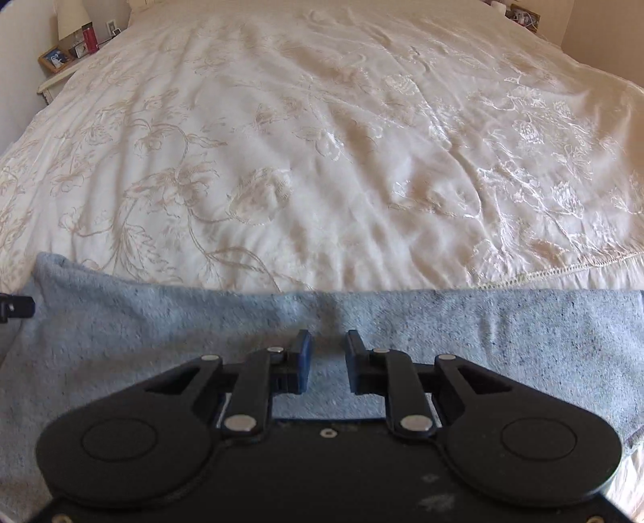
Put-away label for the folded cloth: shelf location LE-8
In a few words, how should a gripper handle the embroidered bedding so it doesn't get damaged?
Gently, without snagging the stitching

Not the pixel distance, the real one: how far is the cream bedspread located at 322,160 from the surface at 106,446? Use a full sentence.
Measured point to point, the cream bedspread located at 322,160 and the surface at 106,446 are 25.8 centimeters apart.

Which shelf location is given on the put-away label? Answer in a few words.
Shelf location LE-8

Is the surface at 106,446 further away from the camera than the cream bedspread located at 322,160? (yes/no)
No

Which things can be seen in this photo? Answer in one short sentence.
A bed with a shiny floral cover, a grey cloth, a black gripper, a lamp and some framed pictures are in view.

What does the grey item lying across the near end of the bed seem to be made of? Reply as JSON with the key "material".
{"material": "fabric"}

